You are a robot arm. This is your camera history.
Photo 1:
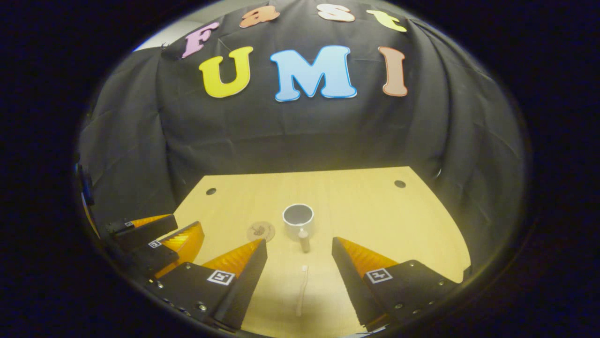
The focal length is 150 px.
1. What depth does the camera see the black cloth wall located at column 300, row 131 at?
66.3 centimeters
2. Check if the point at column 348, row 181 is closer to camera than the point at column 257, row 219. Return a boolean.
False
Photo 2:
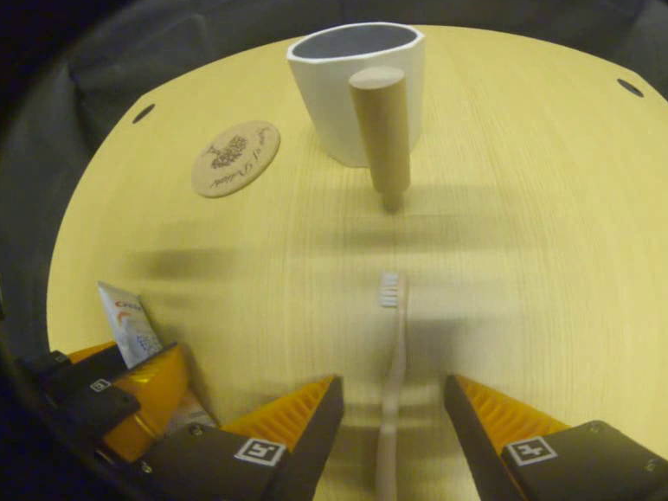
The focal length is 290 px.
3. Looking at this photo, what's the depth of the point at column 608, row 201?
14.2 centimeters
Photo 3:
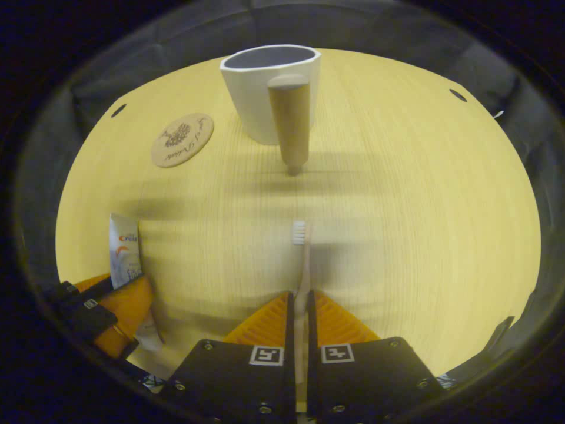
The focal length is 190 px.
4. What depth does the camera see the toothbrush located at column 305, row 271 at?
15.1 centimeters
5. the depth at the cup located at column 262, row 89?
11.7 centimeters
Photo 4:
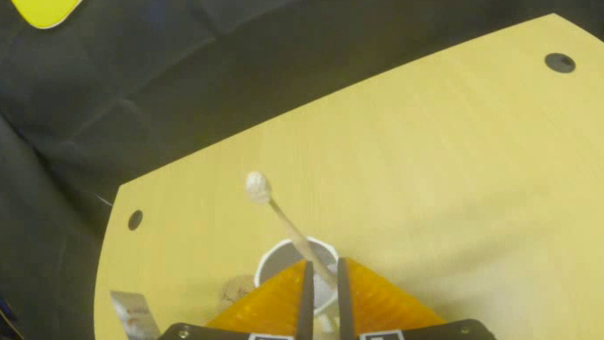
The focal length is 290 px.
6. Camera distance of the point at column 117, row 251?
51.2 centimeters
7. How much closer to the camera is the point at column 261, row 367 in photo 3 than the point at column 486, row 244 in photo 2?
10.4 centimeters
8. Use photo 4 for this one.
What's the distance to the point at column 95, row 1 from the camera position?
37.6 centimeters
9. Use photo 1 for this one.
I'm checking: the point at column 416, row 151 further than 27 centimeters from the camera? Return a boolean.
True
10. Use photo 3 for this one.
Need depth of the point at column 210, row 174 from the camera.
19.2 centimeters
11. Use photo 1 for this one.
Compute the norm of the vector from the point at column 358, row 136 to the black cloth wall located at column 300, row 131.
27.0 centimeters
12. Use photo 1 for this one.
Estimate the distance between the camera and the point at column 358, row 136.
63.8 centimeters
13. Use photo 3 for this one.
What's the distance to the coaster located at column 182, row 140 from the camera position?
21.2 centimeters
